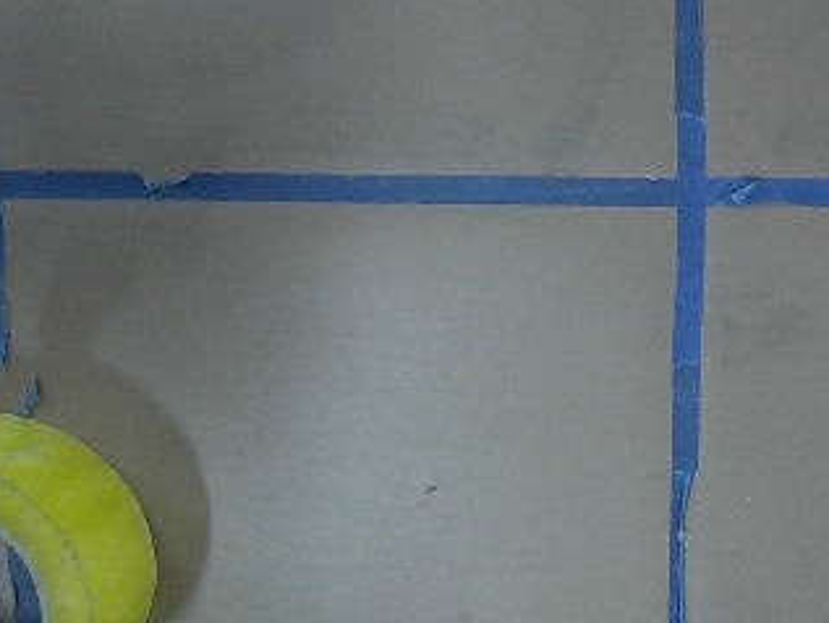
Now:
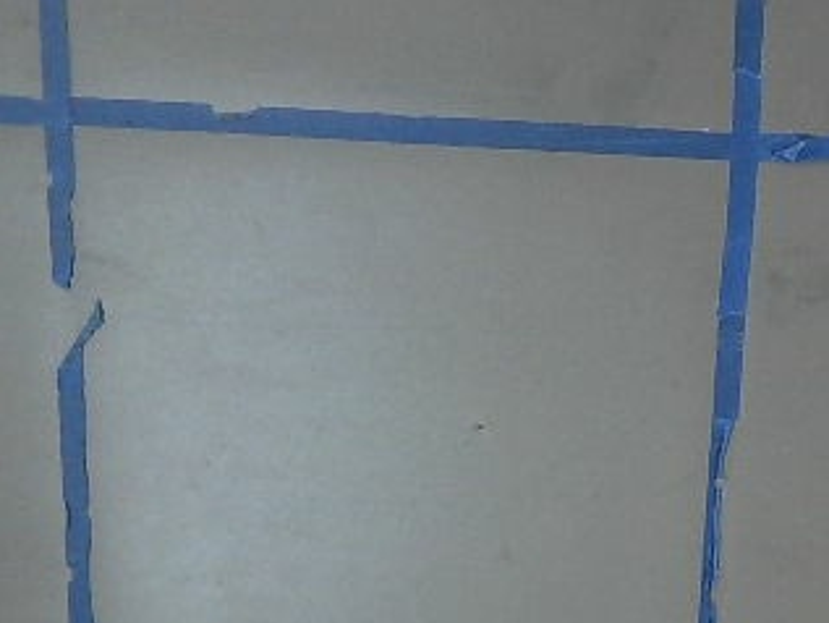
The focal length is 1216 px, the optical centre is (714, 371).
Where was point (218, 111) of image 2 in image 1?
[148, 179]
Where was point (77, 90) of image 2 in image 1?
[3, 163]
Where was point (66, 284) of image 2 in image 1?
[2, 361]
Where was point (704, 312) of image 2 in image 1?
[658, 363]
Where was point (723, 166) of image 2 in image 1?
[670, 212]
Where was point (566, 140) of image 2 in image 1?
[507, 192]
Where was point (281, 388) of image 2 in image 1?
[226, 458]
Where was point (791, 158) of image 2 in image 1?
[739, 201]
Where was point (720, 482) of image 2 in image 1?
[683, 536]
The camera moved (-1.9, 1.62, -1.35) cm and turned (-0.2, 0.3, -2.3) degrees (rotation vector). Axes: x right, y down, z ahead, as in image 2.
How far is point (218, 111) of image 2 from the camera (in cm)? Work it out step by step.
Same point in image 1: (148, 179)
Lens distortion: small
Corrected for the turn = (148, 179) rotated by (0.2, -0.3, 2.3) degrees = (148, 151)
Parallax in x = 148 - 218 = -70 px
Pixels from centre = 148 - 714 = -566 px
Depth = (focal length · move right - pixels from centre · move ahead) / parallax = (1216 · (-1.9) - (-566) · (-1.35)) / (-70) = (-2310.4 - 764.1) / (-70) = -3074.5 / (-70) = 43.9 cm
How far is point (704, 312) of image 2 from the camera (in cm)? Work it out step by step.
Same point in image 1: (658, 363)
Lens distortion: small
Corrected for the turn = (658, 363) rotated by (0.2, -0.3, 2.3) degrees = (652, 356)
Parallax in x = 652 - 704 = -52 px
Pixels from centre = 652 - 714 = -62 px
Depth = (focal length · move right - pixels from centre · move ahead) / parallax = (1216 · (-1.9) - (-62) · (-1.35)) / (-52) = (-2310.4 - 83.7) / (-52) = -2394.1 / (-52) = 46.0 cm
